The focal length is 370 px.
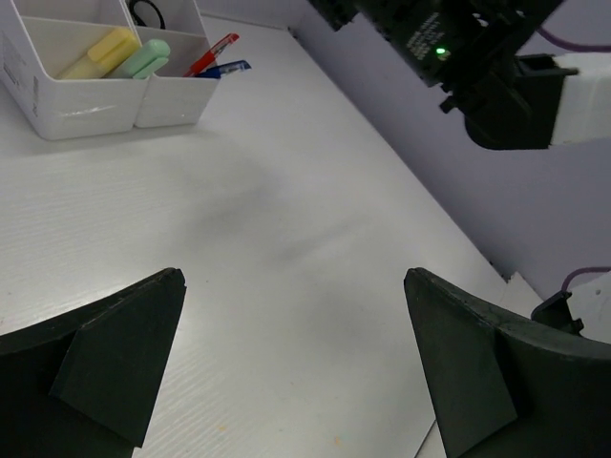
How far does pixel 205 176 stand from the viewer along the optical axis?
1.408 ft

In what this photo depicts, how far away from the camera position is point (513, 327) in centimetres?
8.4

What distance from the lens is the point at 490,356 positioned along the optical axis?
81 mm

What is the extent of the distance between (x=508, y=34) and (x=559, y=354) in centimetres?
27.2

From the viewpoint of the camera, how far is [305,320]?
38.7 cm

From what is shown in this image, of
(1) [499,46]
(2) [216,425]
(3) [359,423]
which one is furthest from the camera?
(3) [359,423]

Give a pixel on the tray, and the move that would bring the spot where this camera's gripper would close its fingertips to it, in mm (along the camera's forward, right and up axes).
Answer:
[86,105], offset (187, -196, 134)

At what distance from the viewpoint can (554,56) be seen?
0.285 meters

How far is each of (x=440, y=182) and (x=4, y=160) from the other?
70.3 centimetres

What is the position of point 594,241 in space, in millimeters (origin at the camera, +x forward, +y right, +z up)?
(636, 492, -13)

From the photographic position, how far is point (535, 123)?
281 mm

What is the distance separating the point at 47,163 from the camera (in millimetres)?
332

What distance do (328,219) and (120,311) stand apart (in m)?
0.416

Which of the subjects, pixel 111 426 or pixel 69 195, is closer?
pixel 111 426

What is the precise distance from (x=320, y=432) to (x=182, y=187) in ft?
0.912

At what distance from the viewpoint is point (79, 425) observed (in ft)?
0.276

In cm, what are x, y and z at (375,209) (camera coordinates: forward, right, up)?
(59.0, 10.6, 3.9)

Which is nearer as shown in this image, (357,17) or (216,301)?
(216,301)
